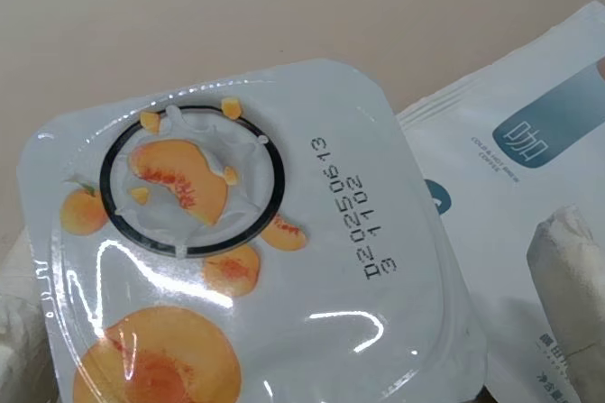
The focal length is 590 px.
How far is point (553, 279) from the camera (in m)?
0.10
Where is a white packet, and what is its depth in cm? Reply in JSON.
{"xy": [267, 331], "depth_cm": 8.1}
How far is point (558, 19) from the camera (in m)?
0.19
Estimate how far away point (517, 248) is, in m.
0.15
